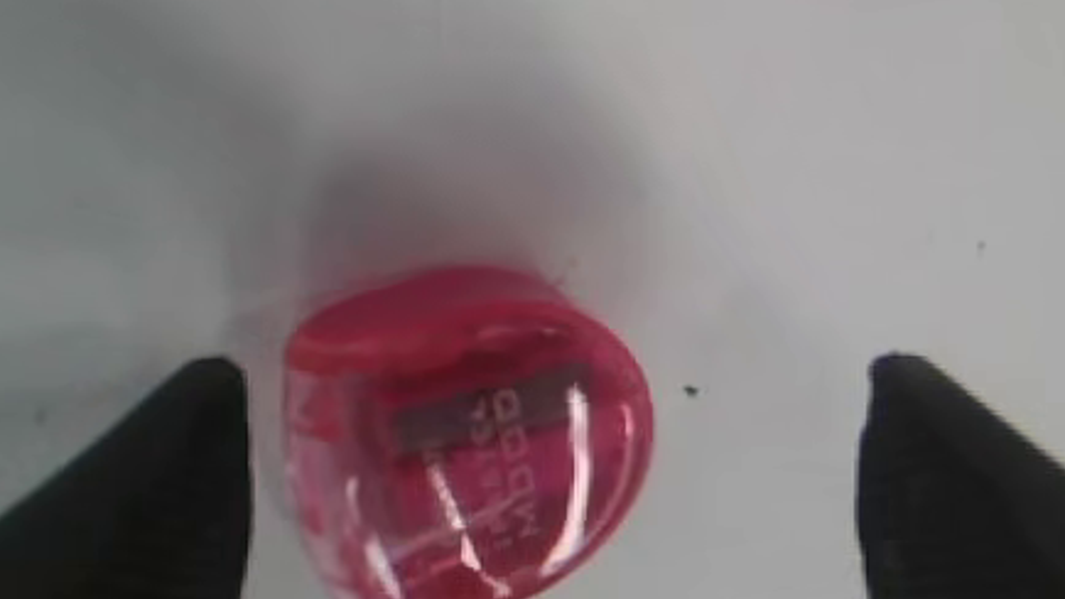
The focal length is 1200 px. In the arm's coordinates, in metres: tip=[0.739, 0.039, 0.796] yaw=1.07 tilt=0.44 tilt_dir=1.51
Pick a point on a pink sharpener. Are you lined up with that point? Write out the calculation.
Pink sharpener: at (467, 448)
Spot straight below the gripper: (511, 396)
Error right in the picture ≈ -0.005 m
Error up in the picture ≈ -0.006 m
Picture right, in the arm's axes = (cos(yaw), sin(yaw)) = (cos(1.07), sin(1.07)) = (0.480, 0.877)
Picture up, in the arm's axes = (-sin(yaw), cos(yaw)) = (-0.877, 0.480)
Move = error right * picture right + error up * picture up = -0.005 * (0.480, 0.877) + (-0.006) * (-0.877, 0.480) = (0.003, -0.007) m
Target = tip + move = (0.739, 0.039) + (0.003, -0.007) = (0.742, 0.032) m
Length of the move = sqrt(0.003^2 + (-0.007)^2) = 0.008 m
Lined up (within 0.02 m)? 0.008 < 0.02, so yes
